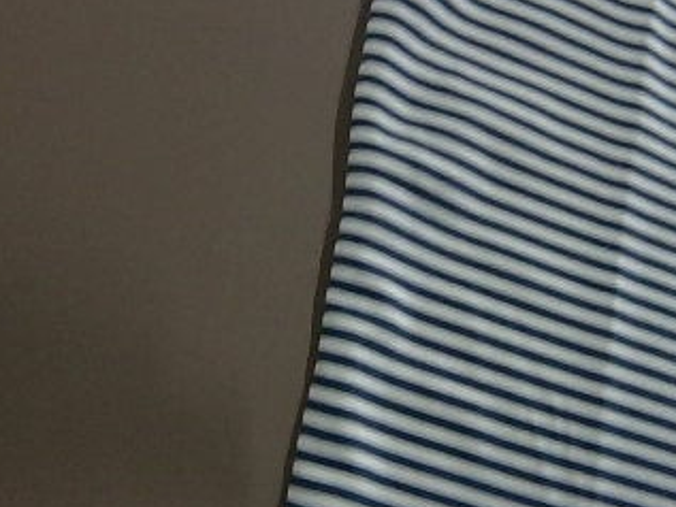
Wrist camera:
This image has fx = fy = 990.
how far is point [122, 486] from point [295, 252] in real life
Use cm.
~6.9 cm
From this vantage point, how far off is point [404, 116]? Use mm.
The depth is 261 mm.
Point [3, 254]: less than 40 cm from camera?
Yes.
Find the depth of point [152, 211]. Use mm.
244 mm or so.
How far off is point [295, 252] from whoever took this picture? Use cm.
Somewhere near 25.1 cm.
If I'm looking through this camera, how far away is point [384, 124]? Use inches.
I'd say 10.2 in.
